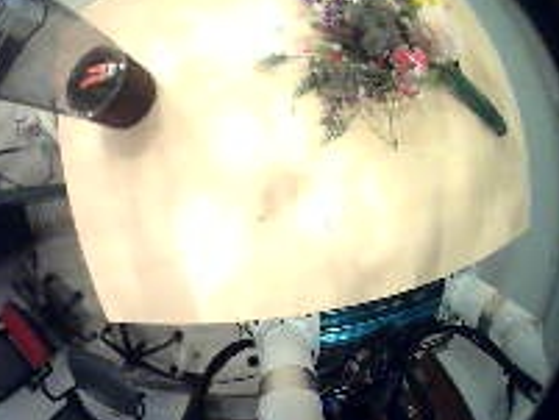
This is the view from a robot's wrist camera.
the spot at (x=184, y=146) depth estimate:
291 mm
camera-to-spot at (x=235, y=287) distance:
332 mm
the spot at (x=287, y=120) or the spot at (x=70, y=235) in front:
the spot at (x=287, y=120)
